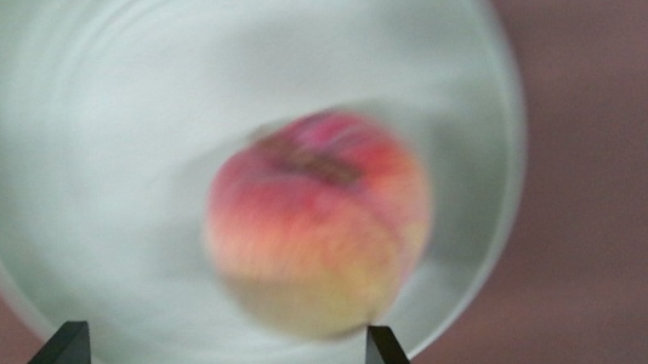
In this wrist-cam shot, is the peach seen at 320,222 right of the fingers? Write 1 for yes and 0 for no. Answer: 1
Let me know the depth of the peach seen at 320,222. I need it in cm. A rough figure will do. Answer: 17
